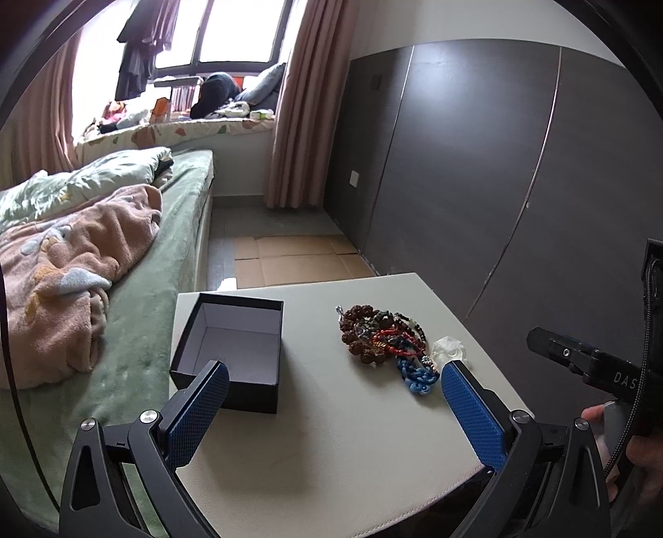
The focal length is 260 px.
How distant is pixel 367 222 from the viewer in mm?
1320

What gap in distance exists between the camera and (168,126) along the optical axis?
3.697ft

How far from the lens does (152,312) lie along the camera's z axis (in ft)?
0.992

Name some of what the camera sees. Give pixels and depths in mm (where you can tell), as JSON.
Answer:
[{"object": "clear plastic bag", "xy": [448, 350]}, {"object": "dark wall panel", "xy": [497, 165], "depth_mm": 584}, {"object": "blue knotted cord", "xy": [417, 372]}, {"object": "open black box", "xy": [231, 351], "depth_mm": 284}, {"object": "white table", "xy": [331, 434], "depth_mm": 231}]

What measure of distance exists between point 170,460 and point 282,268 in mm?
1182

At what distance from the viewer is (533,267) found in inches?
21.03

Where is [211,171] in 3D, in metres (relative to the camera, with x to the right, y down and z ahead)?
(-0.630, -0.601, 1.103)

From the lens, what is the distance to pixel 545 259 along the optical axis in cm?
49.4

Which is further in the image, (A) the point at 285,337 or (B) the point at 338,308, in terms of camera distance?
(B) the point at 338,308

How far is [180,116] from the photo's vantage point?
1.410 metres

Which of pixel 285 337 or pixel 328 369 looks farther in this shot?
pixel 285 337

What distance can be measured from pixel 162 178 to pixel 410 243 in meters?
1.010

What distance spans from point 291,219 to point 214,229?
0.519m

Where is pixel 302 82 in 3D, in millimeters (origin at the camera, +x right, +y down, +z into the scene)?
(-187, -1237, 1158)

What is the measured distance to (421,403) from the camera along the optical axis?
10.77 inches

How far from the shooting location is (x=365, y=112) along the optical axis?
1.191m

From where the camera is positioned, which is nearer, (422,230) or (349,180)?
(422,230)

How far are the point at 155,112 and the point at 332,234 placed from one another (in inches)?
60.63
